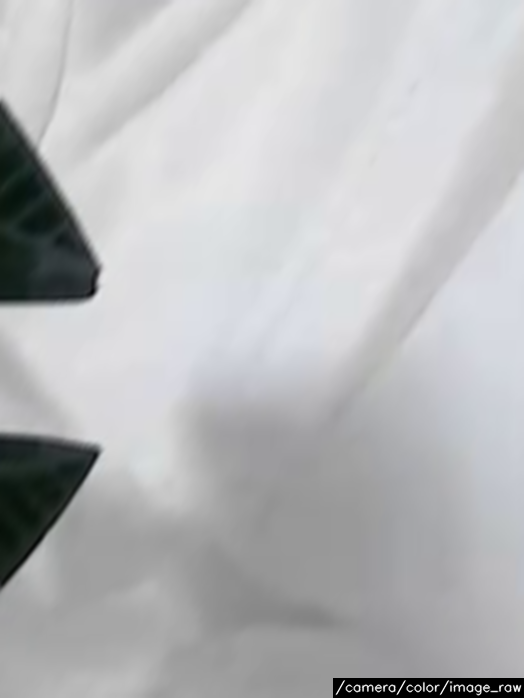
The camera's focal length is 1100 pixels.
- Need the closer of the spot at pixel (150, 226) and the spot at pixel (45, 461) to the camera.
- The spot at pixel (45, 461).
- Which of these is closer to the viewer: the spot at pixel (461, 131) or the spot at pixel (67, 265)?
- The spot at pixel (67, 265).
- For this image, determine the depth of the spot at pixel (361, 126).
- Roughly 15.4cm.
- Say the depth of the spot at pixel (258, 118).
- Roughly 16.2cm.
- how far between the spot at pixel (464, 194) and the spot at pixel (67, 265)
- Roughly 5.5cm.
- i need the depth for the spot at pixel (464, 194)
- Roughly 14.6cm.
